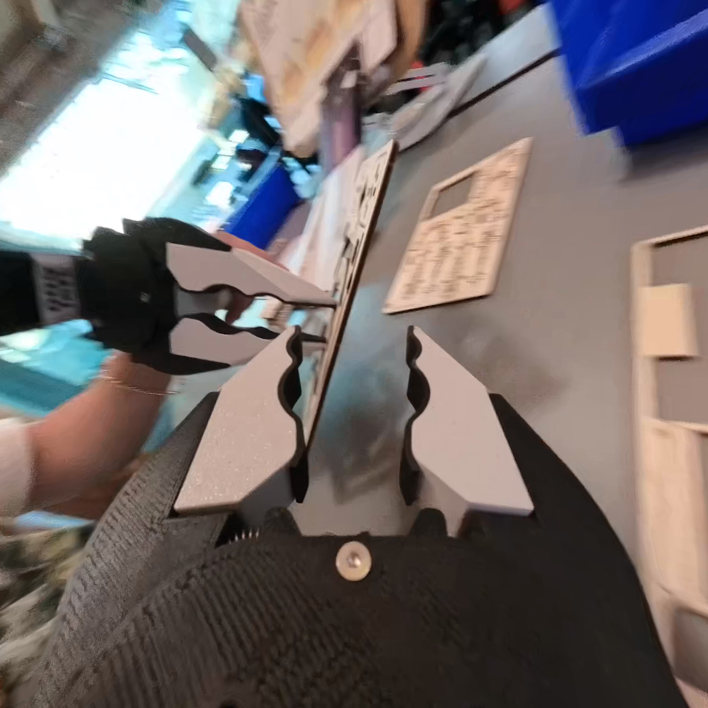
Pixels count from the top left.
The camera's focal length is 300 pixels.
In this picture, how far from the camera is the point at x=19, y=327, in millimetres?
~148 millimetres
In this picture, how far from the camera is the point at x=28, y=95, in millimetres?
~3668 millimetres
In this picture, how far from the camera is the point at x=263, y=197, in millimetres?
~789 millimetres
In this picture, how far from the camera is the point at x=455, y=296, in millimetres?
~203 millimetres
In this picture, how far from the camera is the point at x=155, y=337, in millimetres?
~188 millimetres
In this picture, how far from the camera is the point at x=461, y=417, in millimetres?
~82 millimetres
